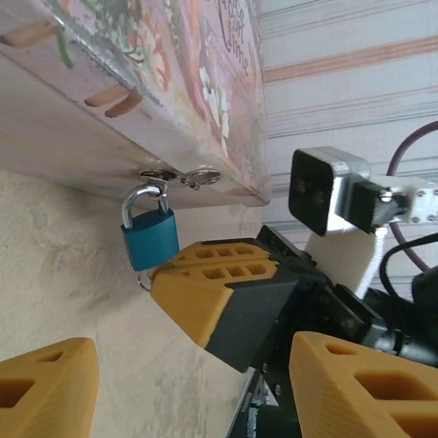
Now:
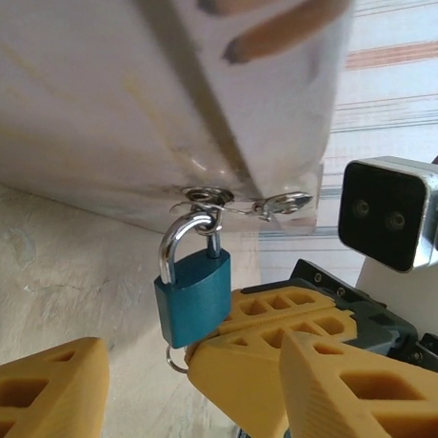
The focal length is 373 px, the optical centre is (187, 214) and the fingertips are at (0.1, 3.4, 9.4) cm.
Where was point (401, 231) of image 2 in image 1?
[321, 206]
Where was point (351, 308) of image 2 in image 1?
[279, 260]
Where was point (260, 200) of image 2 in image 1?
[183, 175]
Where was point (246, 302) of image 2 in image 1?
[201, 249]
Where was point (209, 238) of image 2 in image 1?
[158, 202]
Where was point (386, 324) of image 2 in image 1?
[298, 272]
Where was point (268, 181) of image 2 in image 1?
[174, 162]
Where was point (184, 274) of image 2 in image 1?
[139, 223]
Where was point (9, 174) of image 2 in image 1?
[28, 167]
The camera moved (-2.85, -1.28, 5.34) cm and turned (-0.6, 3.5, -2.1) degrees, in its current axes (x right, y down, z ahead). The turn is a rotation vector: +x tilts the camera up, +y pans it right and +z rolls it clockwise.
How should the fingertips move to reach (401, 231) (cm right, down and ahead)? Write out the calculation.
Same point in image 1: (321, 206)
Lens distortion: small
With the camera's turn undone = (321, 206) rotated by (0.6, -3.5, 2.1) degrees = (296, 207)
Shift in x = 296 - 401 = -105 px
Pixels from centre = 296 - 187 = 109 px
Depth = (focal length * move right - pixels from centre * move ahead) / shift = (373 * (-2.85) - 109 * 5.34) / (-105) = (-1063.05 - 582.06) / (-105) = -1645.11 / (-105) = 15.7 cm
Right of the camera ~ 9.2 cm
Down from the camera ~ 0.7 cm
From the fingertips = (right, down, depth) - fingertips = (9.2, 0.7, 15.7) - (0.1, 3.4, 9.4) = (9.1, -2.7, 6.3) cm
Would closing now pinch that exact spot? no
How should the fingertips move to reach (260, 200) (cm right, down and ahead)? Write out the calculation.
Same point in image 1: (183, 175)
Lens distortion: small
With the camera's turn undone = (183, 175) rotated by (0.6, -3.5, 2.1) degrees = (162, 170)
Shift in x = 162 - 260 = -98 px
Pixels from centre = 162 - 187 = -25 px
Depth = (focal length * move right - pixels from centre * move ahead) / shift = (373 * (-2.85) - (-25) * 5.34) / (-98) = (-1063.05 - (-133.5)) / (-98) = -929.55 / (-98) = 9.5 cm
Right of the camera = (x - centre x) * depth / focal length = (260 - 187) * 9.5 / 373 = 1.9 cm
Down from the camera = (y - centre y) * depth / focal length = (200 - 214) * 9.5 / 373 = -0.4 cm
From the fingertips = (right, down, depth) - fingertips = (1.9, -0.4, 9.5) - (0.1, 3.4, 9.4) = (1.8, -3.8, 0.1) cm
Would closing now pinch that exact spot? no
